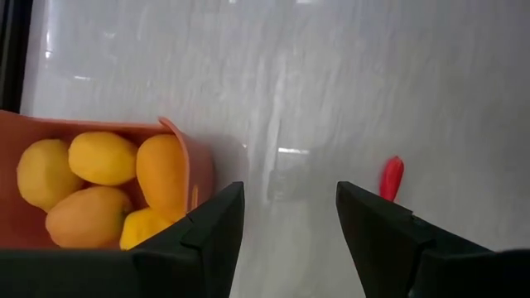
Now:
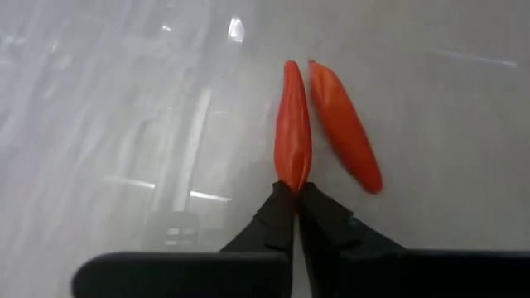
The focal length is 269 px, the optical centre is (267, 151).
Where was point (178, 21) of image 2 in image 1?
out of view
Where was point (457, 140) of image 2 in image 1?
out of view
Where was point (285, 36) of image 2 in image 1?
out of view
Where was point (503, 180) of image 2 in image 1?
out of view
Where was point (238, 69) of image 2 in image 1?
out of view
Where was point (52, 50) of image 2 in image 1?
out of view
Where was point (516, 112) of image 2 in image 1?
out of view
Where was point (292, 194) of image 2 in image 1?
on the gripper
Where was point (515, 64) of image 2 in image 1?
out of view
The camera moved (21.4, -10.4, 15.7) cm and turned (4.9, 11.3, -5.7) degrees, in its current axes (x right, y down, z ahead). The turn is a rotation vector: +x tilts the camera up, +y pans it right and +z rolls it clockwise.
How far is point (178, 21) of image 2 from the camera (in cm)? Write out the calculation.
In image 1: out of view, so can't triangulate
Estimated depth: about 11.5 cm
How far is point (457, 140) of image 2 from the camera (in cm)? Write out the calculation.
In image 1: out of view, so can't triangulate
Estimated depth: about 11.0 cm
